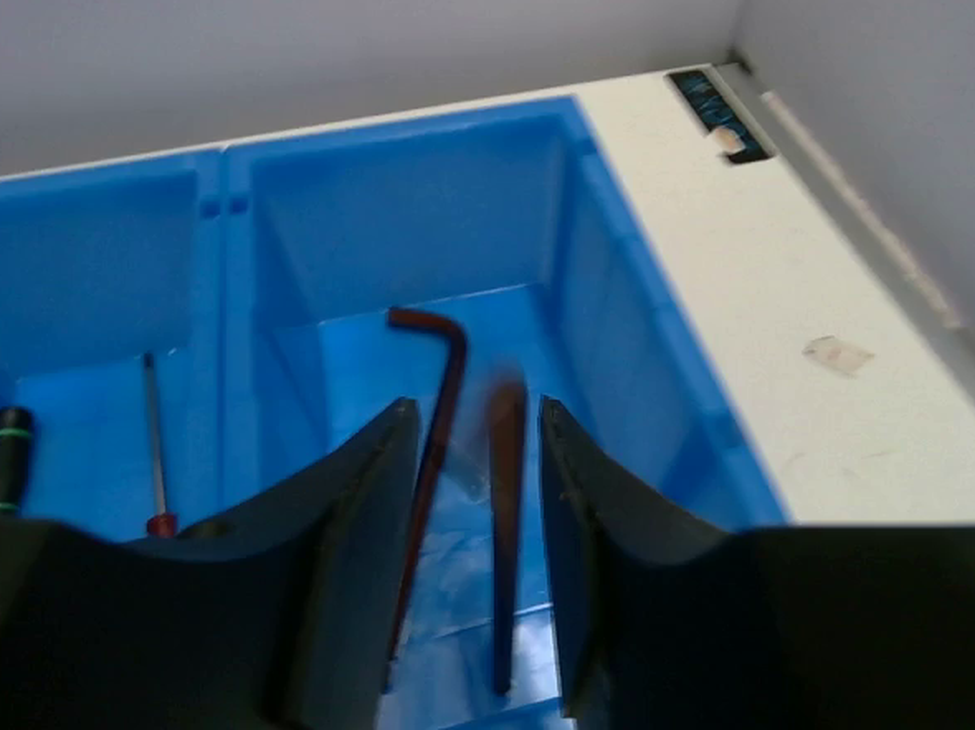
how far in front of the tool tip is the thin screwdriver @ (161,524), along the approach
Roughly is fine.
For the fingertips to be even with the thin screwdriver @ (161,524), the arm must advance 3 centimetres.

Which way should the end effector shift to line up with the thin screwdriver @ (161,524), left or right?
From the hand's current position, the thin screwdriver @ (161,524) is to the left.

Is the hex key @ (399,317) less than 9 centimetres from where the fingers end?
no

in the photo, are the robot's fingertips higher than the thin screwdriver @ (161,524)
Yes.

